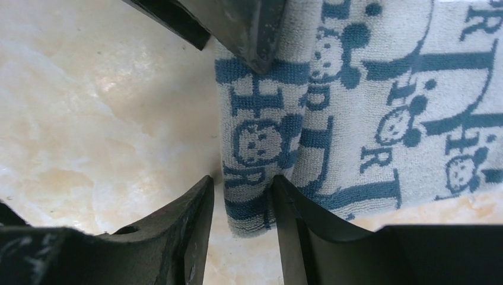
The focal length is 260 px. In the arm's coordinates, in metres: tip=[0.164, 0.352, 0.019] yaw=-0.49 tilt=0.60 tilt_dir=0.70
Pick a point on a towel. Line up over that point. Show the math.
Towel: at (367, 119)
Where the gripper would land: (244, 179)
Offset right in the image: about 0.066 m
Offset up in the image: about 0.036 m
Image right, in the arm's axes = (cos(yaw), sin(yaw)) = (cos(-0.49), sin(-0.49)) = (0.882, -0.471)
Image up, in the arm's axes = (-sin(yaw), cos(yaw)) = (0.471, 0.882)
Move = offset right * image right + offset up * image up = 0.066 * (0.882, -0.471) + 0.036 * (0.471, 0.882) = (0.075, 0.001) m
New position = tip + move = (0.164, 0.352) + (0.075, 0.001) = (0.239, 0.353) m
Length of the move = sqrt(0.075^2 + 0.001^2) = 0.075 m
Already lined up (within 0.02 m)? 0.075 >= 0.02, so no
